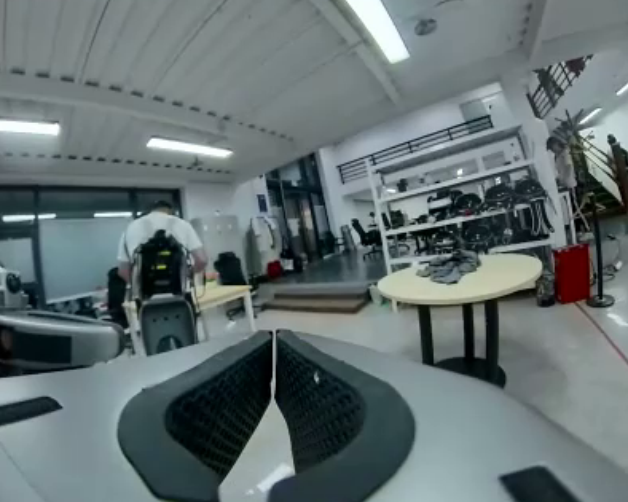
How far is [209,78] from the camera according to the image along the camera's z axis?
184.0cm

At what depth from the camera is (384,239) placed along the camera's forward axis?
9.907ft

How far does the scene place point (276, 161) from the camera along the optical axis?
4.294 metres

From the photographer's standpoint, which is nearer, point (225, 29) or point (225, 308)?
point (225, 29)

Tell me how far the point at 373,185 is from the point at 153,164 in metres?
3.672

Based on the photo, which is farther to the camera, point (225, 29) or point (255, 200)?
point (255, 200)

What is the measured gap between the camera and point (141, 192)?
3626 millimetres

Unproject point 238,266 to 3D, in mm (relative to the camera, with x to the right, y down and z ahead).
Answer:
(-1337, 308, 4159)

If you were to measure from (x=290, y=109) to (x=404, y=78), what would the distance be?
5.149 feet

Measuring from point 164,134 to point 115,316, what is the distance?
2.653 metres

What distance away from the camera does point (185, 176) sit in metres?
4.036

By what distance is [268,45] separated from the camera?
1625mm

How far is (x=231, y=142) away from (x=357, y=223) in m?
4.140

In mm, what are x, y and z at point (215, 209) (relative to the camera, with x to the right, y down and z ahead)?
(-2024, -834, 4638)

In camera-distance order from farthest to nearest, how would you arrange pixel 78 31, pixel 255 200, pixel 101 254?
pixel 255 200
pixel 101 254
pixel 78 31

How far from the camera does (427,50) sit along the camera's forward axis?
2.051 meters

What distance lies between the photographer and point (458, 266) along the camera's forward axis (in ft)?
4.692

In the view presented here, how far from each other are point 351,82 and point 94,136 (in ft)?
11.131

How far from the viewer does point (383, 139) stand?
7900 mm

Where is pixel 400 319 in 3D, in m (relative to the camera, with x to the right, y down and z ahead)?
(1.018, 0.809, 2.801)

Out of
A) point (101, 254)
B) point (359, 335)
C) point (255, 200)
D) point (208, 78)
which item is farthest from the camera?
point (255, 200)

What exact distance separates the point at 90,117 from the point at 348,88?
3.183 m

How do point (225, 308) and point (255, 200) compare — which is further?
point (255, 200)
